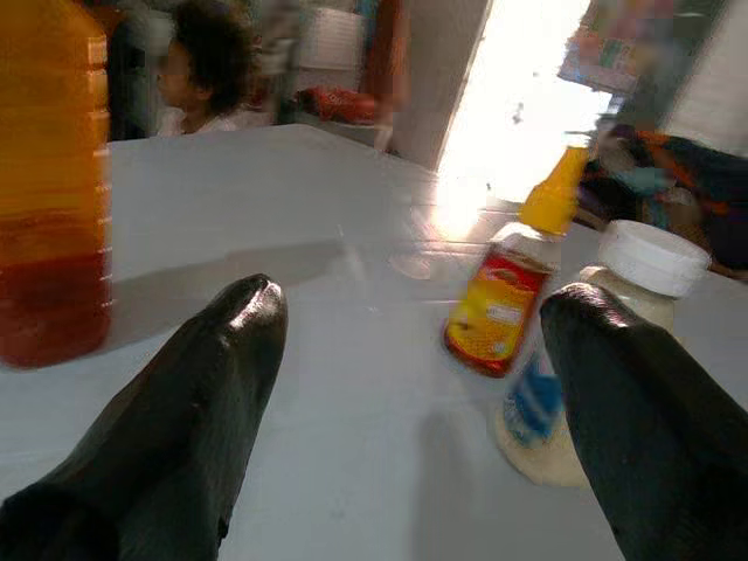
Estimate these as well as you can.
Checking the child against the orange bottle at (55, 300), the farther from the camera turns out to be the child.
The true width of the sauce bottle at (484, 332) is 4.3 cm.
The 3D distance between the white cap at (648, 256) and the orange bottle at (55, 300) comes to 26.6 cm.
The camera is separated from the white cap by 20.3 cm.
Judging from the image, the sauce bottle at (484, 332) is about 15.5 cm long.
From where the picture was taken, the sauce bottle at (484, 332) is about 31.3 cm away.
